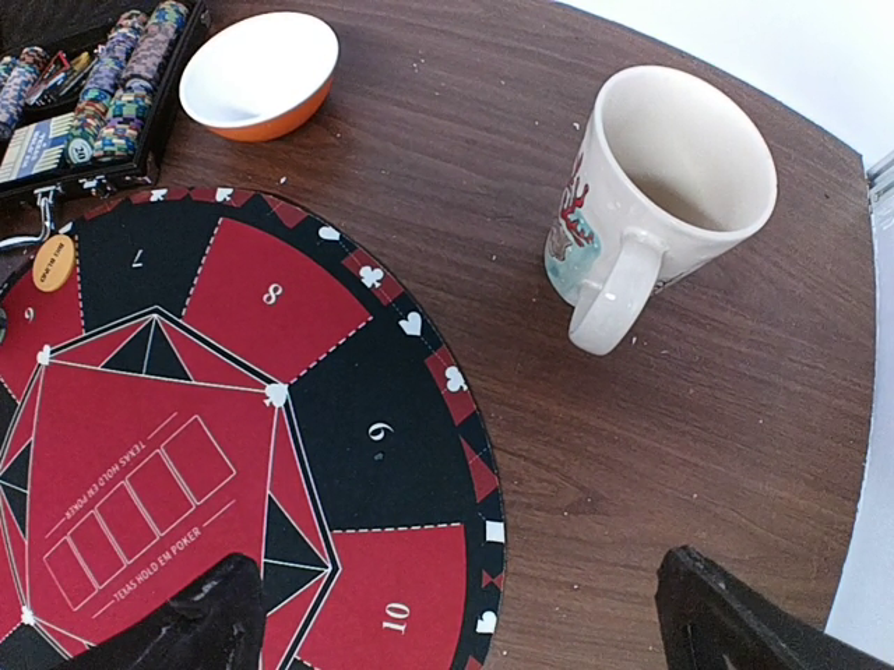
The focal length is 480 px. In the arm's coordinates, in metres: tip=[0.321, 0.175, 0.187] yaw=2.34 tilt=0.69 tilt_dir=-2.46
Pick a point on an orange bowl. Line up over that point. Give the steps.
Orange bowl: pixel (259, 77)
Spot straight below the gripper: (440, 509)
Error right in the picture ≈ -0.139 m
Error up in the picture ≈ 0.305 m
Picture right, in the arm's axes = (cos(yaw), sin(yaw)) = (cos(2.34), sin(2.34)) = (-0.696, 0.718)
Picture up, in the arm's axes = (-sin(yaw), cos(yaw)) = (-0.718, -0.696)
Move = error right · picture right + error up · picture up = -0.139 · (-0.696, 0.718) + 0.305 · (-0.718, -0.696) = (-0.122, -0.312) m
Goal = tip + move = (0.321, 0.175) + (-0.122, -0.312) = (0.199, -0.137) m
Distance to move = √((-0.122)² + (-0.312)²) = 0.335 m
Already lined up (within 0.02 m)? 0.335 ≥ 0.02, so no
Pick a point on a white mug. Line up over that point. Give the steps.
White mug: pixel (672, 184)
Spot straight below the gripper: (440, 509)
Error right in the picture ≈ 0.135 m
Error up in the picture ≈ 0.175 m
Picture right, in the arm's axes = (cos(yaw), sin(yaw)) = (cos(2.34), sin(2.34)) = (-0.696, 0.718)
Picture up, in the arm's axes = (-sin(yaw), cos(yaw)) = (-0.718, -0.696)
Move = error right · picture right + error up · picture up = 0.135 · (-0.696, 0.718) + 0.175 · (-0.718, -0.696) = (-0.220, -0.025) m
Goal = tip + move = (0.321, 0.175) + (-0.220, -0.025) = (0.101, 0.150) m
Distance to move = √((-0.220)² + (-0.025)²) = 0.221 m
Already lined up (within 0.02 m)? 0.221 ≥ 0.02, so no
